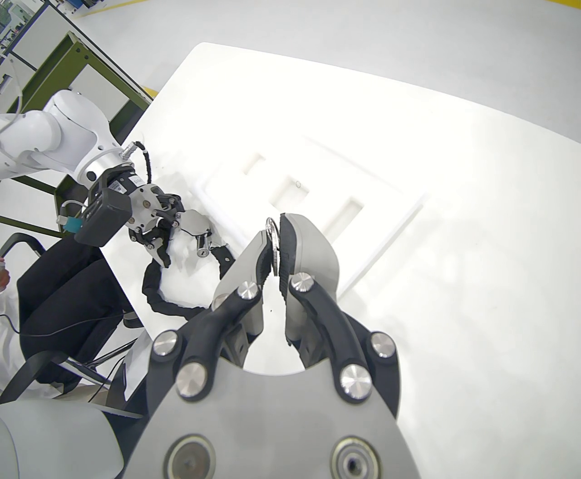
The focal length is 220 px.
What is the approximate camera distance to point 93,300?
0.612 metres

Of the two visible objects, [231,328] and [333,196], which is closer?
[231,328]

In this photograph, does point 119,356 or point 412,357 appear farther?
point 119,356

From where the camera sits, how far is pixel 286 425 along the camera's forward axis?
0.166 feet

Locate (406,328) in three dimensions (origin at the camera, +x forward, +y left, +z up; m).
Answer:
(0.250, -0.152, -0.113)

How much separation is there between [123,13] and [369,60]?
5002 millimetres

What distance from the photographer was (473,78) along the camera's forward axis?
889mm

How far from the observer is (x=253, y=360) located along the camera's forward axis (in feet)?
1.029

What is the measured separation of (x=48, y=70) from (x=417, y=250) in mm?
1435

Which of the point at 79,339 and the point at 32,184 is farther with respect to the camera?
the point at 32,184

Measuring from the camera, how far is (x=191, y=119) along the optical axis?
515 millimetres

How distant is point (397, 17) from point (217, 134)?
59.00 inches

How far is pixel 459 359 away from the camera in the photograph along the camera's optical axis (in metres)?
0.222

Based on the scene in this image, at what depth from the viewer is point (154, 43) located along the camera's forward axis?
2490 mm

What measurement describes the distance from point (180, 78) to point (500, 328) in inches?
32.45

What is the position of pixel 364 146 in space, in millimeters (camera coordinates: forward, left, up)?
(327, -132, 133)

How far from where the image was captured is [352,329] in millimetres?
72

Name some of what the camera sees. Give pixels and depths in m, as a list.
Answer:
- key [274,260]: 0.119 m
